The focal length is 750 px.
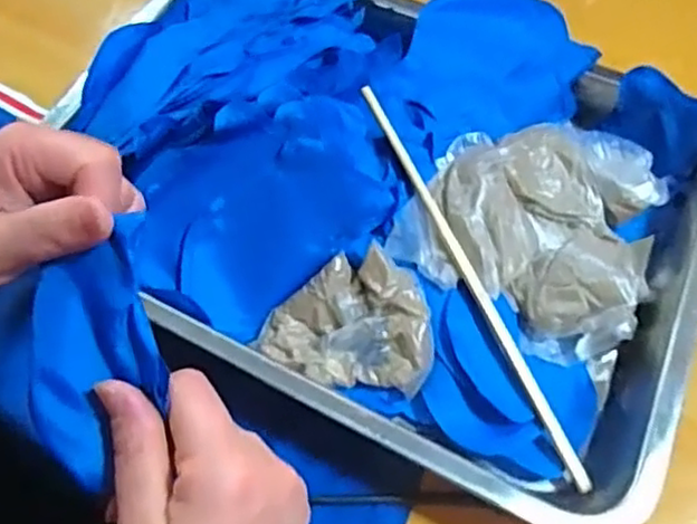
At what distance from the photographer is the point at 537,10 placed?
47.5 cm

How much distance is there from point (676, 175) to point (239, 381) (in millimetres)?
283

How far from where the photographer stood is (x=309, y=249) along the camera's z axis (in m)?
0.396

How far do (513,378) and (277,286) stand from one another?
12.6cm

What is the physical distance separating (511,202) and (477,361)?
0.293ft

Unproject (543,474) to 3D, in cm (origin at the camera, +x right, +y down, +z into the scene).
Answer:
(9.0, 9.8, 37.2)

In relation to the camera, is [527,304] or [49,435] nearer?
[49,435]

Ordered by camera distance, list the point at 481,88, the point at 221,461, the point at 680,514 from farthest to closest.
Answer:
the point at 481,88 > the point at 680,514 > the point at 221,461

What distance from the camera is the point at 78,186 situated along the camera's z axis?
0.883 feet

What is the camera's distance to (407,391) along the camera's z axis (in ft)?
1.254

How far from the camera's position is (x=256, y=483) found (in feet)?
0.870

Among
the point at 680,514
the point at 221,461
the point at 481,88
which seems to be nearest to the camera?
the point at 221,461

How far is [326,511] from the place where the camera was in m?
0.366

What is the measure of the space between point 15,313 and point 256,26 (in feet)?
0.706

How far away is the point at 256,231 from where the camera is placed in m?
0.397

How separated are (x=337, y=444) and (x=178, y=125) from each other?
0.583ft

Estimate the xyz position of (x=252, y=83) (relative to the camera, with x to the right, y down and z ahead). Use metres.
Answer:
(-0.052, -0.097, 0.398)

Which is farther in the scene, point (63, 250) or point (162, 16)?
point (162, 16)

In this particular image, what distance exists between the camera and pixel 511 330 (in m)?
0.393

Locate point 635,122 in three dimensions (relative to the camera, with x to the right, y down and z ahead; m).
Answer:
(0.170, -0.085, 0.464)

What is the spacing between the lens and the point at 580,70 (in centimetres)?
46.1

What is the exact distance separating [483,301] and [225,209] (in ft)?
0.464
